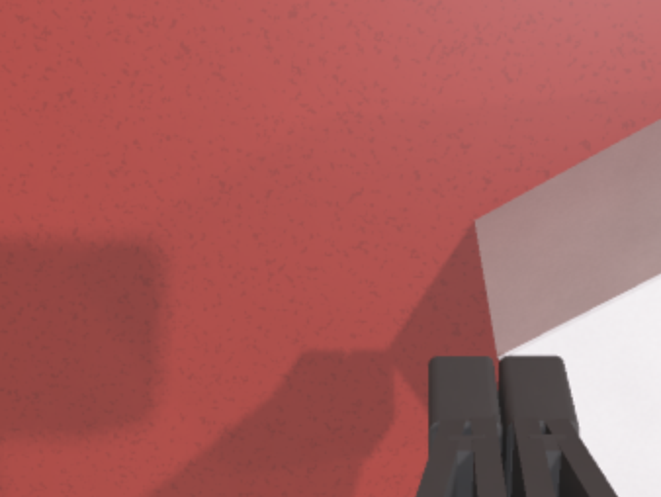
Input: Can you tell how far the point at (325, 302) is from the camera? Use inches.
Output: 8.5
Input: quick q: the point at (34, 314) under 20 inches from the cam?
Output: Yes
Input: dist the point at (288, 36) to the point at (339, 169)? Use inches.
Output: 1.1
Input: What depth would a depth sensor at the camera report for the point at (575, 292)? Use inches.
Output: 6.2
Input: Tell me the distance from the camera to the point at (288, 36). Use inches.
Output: 7.6
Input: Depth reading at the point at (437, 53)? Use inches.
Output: 7.6
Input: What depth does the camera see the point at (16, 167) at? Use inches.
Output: 8.2
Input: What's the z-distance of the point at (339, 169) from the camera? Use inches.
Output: 8.0
